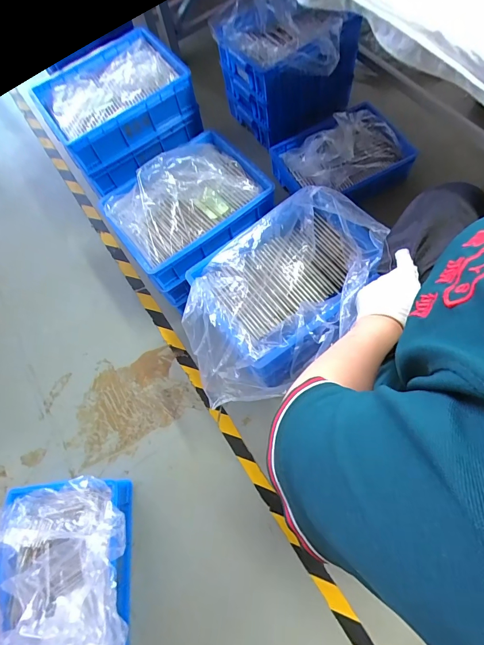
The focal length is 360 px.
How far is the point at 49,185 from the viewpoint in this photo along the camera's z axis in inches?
55.62

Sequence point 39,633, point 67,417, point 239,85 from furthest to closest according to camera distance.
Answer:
1. point 239,85
2. point 67,417
3. point 39,633

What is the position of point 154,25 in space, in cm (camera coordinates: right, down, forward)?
(-44.4, -151.6, 181.0)

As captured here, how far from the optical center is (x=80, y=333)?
46.60 inches

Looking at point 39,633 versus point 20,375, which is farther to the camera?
point 20,375

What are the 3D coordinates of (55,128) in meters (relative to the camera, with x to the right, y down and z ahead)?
(-0.533, -0.555, 1.015)

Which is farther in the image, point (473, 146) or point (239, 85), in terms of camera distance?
point (239, 85)

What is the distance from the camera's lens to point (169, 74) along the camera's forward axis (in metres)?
1.112

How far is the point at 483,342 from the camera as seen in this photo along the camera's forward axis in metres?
0.155

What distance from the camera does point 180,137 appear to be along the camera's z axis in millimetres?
1179

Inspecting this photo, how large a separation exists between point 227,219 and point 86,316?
597 mm

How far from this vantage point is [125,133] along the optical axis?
104.0 centimetres

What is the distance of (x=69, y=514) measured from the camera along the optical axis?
882 mm

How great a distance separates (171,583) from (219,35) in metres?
1.828

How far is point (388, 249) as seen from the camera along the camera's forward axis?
1.870 ft

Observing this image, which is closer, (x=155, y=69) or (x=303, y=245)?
(x=303, y=245)

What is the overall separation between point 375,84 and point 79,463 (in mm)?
1831

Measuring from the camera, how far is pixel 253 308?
0.853 meters

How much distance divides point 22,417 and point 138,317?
462mm

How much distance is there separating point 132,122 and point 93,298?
0.555 metres

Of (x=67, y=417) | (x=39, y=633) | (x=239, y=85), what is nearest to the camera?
(x=39, y=633)

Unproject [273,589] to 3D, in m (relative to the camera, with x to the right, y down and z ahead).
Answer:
(0.083, 0.708, 0.942)

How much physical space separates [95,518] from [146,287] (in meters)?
0.700
